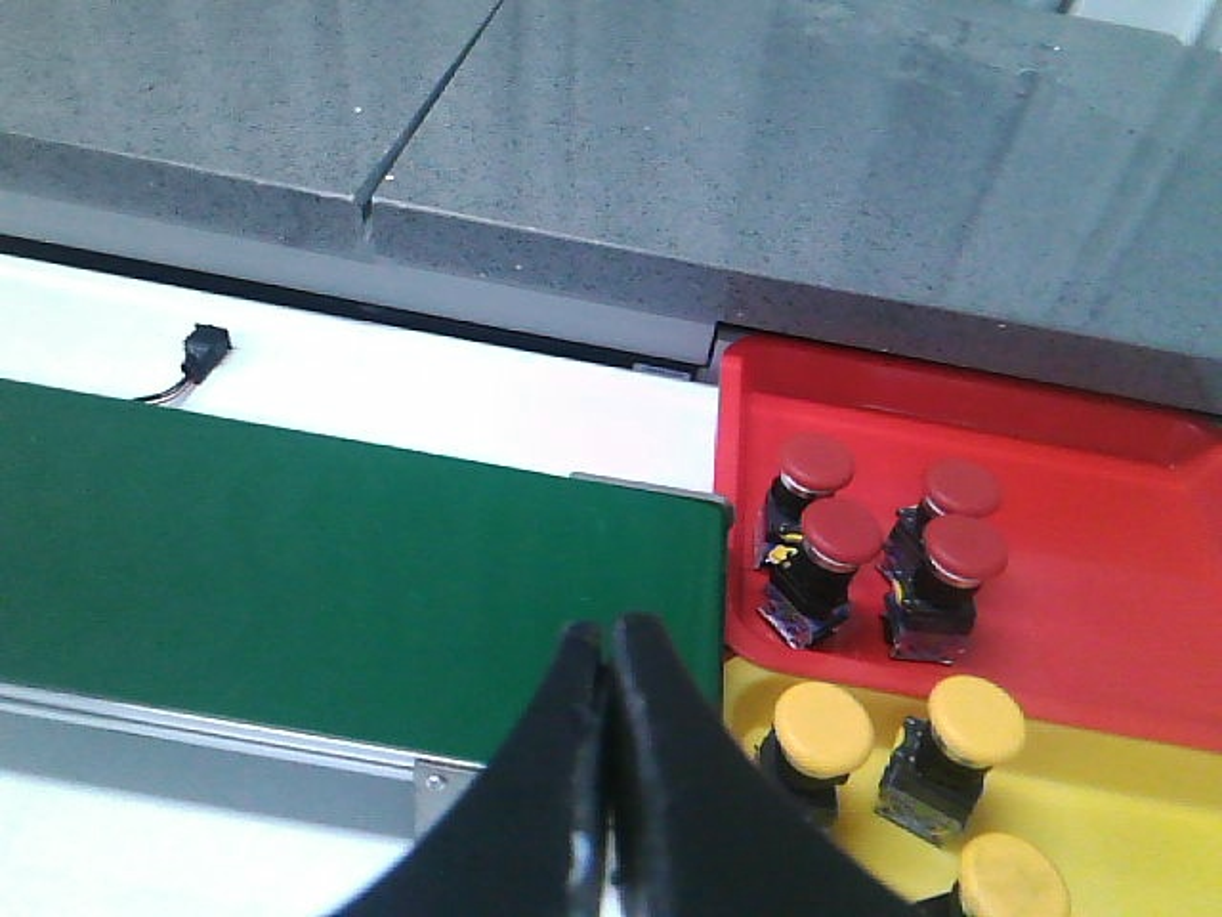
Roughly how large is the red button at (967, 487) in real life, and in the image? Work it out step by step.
Physical size ~ 3.6 cm
Opposite edges: (924, 482), (1000, 492)
Size in pixels = sqrt((1000 - 924)**2 + (492 - 482)**2) = 77 px
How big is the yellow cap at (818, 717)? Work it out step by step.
Physical size ~ 3.6 cm
Opposite edges: (803, 682), (843, 775)
Size in pixels = sqrt((843 - 803)**2 + (775 - 682)**2) = 101 px
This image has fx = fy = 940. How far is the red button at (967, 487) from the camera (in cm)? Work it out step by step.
Distance = focal length * physical size / size in pixels = 940 * 3.6 / 77 = 43.9 cm
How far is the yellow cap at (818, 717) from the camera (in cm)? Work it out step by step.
Distance = focal length * physical size / size in pixels = 940 * 3.6 / 101 = 33.5 cm
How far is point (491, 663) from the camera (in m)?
0.36
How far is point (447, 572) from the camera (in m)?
0.39
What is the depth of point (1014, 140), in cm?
74.3
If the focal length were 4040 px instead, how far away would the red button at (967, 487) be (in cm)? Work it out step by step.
Distance = focal length * physical size / size in pixels = 4040 * 3.6 / 77 = 188.9 cm
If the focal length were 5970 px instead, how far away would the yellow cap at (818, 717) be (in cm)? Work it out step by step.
Distance = focal length * physical size / size in pixels = 5970 * 3.6 / 101 = 212.8 cm
